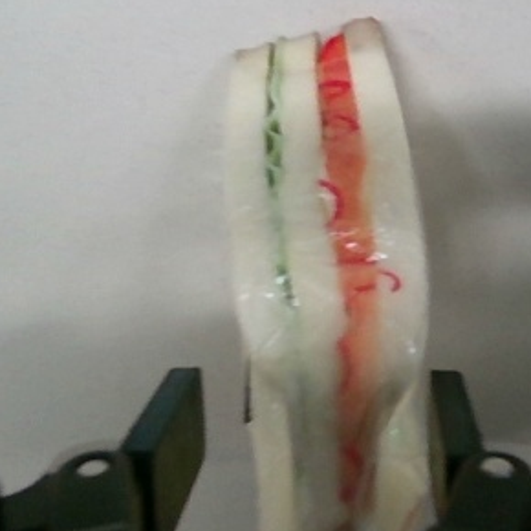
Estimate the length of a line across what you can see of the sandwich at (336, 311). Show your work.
True span ≈ 4.3 cm
Edge pixels: (237, 321), (428, 303)
Span in the image = √((428 - 237)² + (321 - 303)²) = 192 px
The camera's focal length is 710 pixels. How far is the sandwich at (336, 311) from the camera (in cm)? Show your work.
Distance from the camera = focal length · true span / span in the image = 710 · 4.3 / 192 = 15.9 cm
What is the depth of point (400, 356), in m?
0.156
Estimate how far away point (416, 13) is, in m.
0.221
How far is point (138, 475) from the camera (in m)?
0.118
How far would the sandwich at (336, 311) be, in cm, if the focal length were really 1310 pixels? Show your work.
Distance from the camera = focal length · true span / span in the image = 1310 · 4.3 / 192 = 29.3 cm
